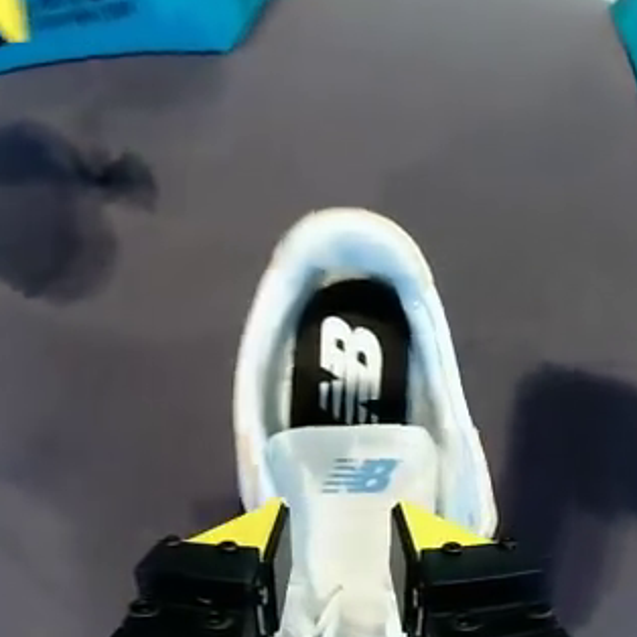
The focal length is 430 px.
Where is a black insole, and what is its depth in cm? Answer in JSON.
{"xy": [351, 329], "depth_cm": 16.5}
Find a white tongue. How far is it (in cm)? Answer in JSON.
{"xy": [339, 475], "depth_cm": 13.7}
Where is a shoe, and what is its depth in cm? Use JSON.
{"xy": [311, 445], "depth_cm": 14.0}
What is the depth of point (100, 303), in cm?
24.6
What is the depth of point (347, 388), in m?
0.16
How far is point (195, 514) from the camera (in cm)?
22.6
